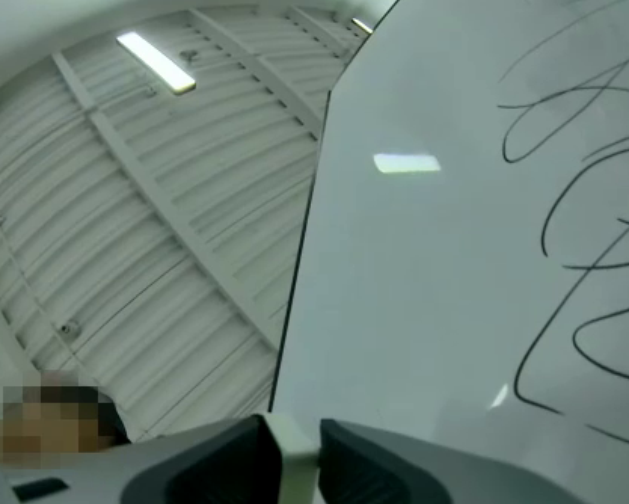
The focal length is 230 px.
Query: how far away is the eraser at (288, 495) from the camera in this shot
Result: Approximately 0.069 m
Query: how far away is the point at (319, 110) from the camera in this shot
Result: Approximately 2.373 m
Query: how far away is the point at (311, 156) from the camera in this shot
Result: Approximately 2.315 m
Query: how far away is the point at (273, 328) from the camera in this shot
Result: Approximately 1.489 m
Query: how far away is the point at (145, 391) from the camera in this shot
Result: Approximately 1.103 m
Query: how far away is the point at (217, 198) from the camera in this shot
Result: Approximately 1.736 m
